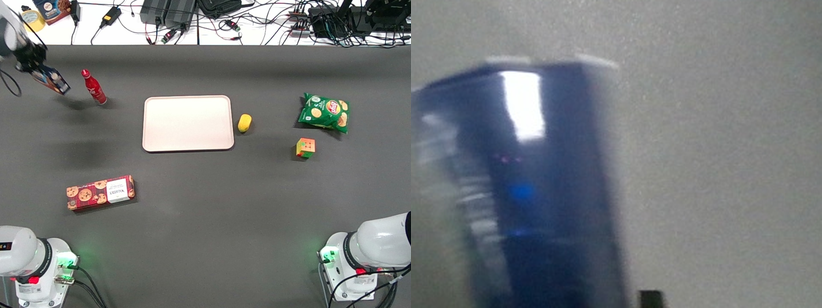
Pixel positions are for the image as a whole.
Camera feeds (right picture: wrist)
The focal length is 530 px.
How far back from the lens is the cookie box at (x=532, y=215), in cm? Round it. 11
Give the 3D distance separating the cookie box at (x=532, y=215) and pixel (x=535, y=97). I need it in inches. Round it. 1
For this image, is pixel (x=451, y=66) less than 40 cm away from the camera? yes
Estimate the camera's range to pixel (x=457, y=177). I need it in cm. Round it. 11
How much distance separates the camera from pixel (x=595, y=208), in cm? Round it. 12
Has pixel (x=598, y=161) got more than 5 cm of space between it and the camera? yes
